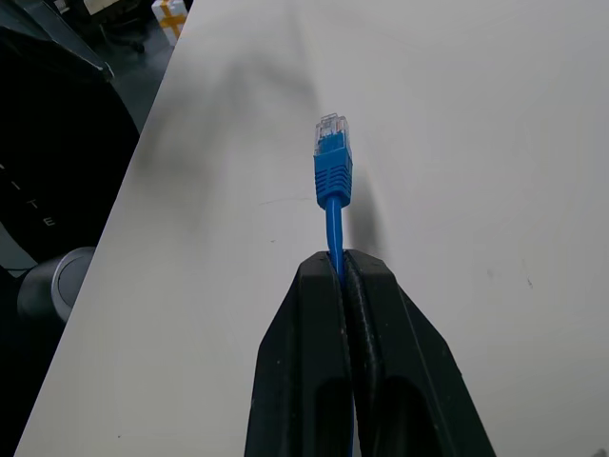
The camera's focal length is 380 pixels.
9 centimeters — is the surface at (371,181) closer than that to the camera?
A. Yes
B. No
B. No
